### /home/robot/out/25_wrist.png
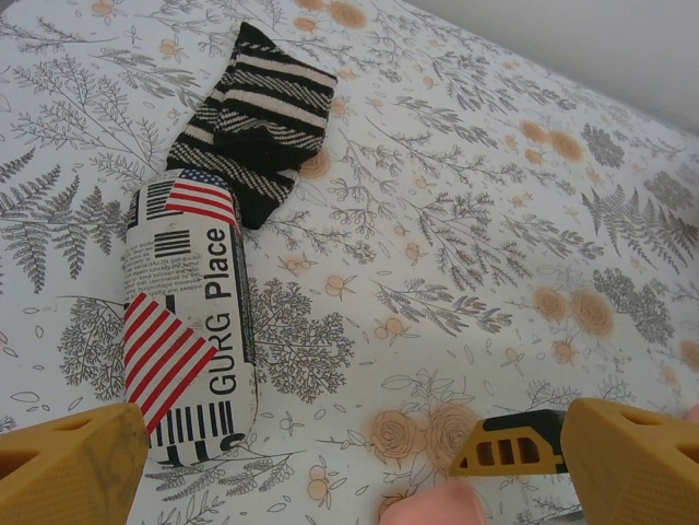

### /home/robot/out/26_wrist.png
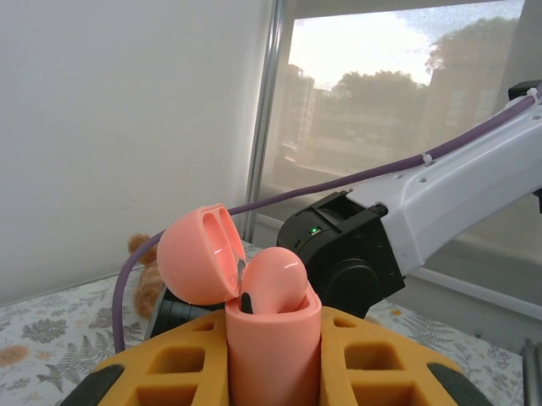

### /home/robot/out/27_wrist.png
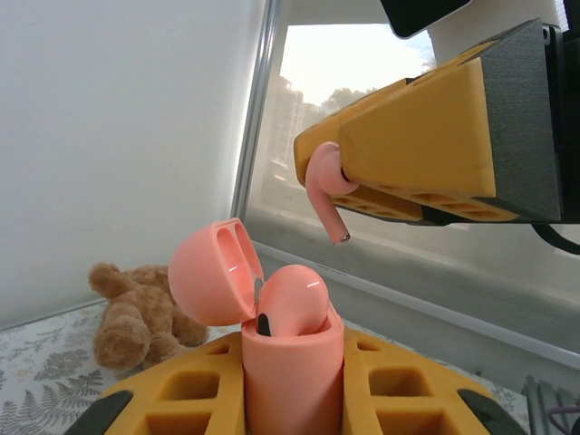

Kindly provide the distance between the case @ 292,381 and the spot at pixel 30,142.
653 mm
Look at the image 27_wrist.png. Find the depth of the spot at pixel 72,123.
602 mm
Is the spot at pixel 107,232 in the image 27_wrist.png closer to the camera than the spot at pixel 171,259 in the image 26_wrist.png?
no
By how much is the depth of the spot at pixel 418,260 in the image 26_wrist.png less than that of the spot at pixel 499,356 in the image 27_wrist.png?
521 mm
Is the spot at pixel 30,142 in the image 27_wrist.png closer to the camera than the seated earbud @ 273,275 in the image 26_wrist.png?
no
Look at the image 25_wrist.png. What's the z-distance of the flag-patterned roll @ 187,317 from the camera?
212 mm
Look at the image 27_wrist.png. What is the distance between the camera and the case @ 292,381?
64 mm
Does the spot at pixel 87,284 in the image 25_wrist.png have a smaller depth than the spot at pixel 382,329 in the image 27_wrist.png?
yes
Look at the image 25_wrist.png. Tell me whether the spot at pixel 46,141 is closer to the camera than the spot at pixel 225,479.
no
